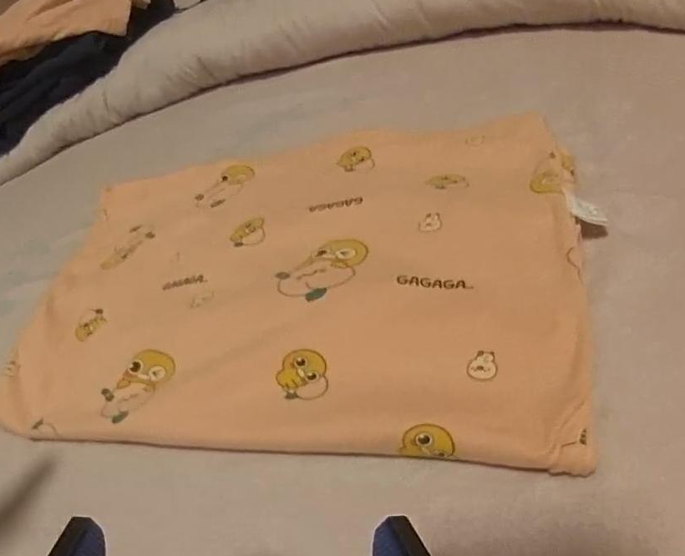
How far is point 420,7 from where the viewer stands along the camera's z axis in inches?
16.89

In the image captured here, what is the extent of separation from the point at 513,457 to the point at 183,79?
48.4cm

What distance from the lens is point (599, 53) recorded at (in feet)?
1.236

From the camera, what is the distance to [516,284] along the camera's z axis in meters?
0.206

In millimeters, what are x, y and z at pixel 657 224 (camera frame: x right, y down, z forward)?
(158, -36, 224)

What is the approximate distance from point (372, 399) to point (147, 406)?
0.106 metres

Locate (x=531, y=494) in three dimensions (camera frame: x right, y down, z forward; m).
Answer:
(0.064, 0.066, 0.150)

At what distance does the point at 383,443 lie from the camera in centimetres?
17.4

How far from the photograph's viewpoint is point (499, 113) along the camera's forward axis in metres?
0.326

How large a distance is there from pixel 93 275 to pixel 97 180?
0.205 metres

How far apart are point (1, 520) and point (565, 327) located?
277 mm

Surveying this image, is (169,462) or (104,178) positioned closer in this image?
(169,462)

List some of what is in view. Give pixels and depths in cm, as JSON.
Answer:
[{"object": "rolled lilac duvet", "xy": [413, 13], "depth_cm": 43.3}]

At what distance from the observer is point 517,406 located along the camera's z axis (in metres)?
0.171

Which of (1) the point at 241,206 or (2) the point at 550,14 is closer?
(1) the point at 241,206

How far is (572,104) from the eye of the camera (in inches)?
12.61

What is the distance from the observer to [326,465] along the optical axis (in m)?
0.177
